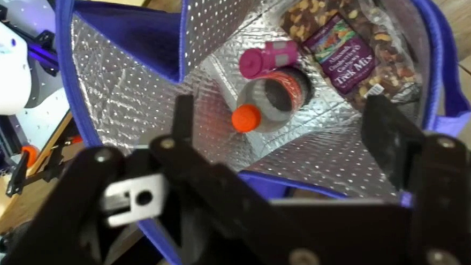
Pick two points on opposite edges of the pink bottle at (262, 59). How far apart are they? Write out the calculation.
Real size ≈ 9.5 cm
Opposite edges: (238, 68), (297, 47)
Size in pixels = √((297 - 238)² + (68 - 47)²) = 63 px
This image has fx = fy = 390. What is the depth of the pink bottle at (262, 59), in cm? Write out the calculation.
Distance from the camera = focal length × real size / size in pixels = 390 × 9.5 / 63 = 58.8 cm
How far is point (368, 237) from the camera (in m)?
0.086
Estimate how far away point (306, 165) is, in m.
0.343
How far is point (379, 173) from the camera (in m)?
0.327
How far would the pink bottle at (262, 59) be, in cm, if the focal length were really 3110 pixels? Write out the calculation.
Distance from the camera = focal length × real size / size in pixels = 3110 × 9.5 / 63 = 469.0 cm
